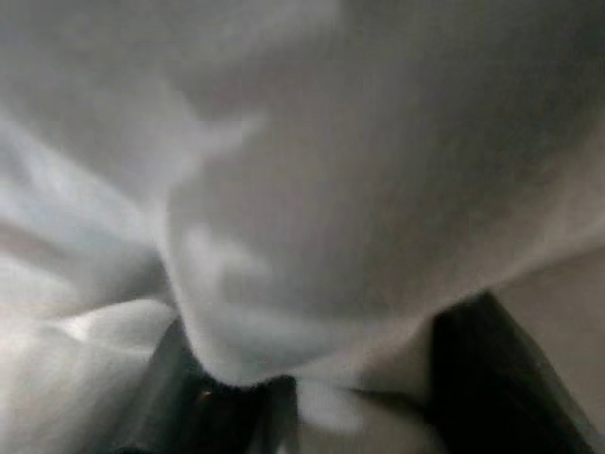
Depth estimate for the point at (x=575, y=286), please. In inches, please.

around 3 in

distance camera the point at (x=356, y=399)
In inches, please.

around 3 in

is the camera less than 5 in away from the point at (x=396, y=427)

yep

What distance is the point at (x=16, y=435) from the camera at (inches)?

around 3 in

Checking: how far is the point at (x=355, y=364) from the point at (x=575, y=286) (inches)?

around 2 in

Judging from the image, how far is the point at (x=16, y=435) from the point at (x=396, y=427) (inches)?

around 3 in

